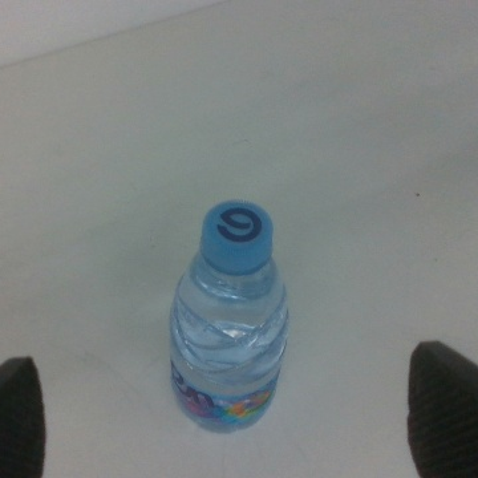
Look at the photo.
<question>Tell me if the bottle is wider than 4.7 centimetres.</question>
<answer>yes</answer>
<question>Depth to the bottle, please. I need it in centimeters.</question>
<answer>Its depth is about 29.8 centimetres.</answer>
